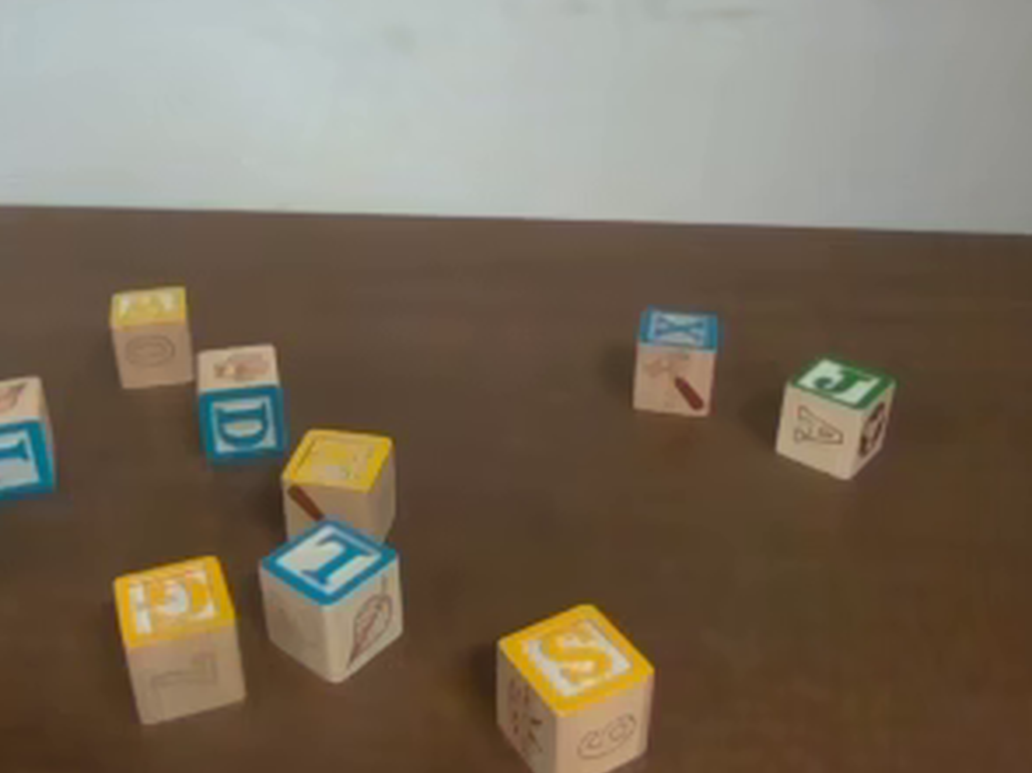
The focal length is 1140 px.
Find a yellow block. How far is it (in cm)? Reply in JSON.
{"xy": [578, 659], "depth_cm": 30.1}
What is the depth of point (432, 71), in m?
0.61
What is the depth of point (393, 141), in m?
0.63
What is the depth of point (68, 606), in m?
0.37
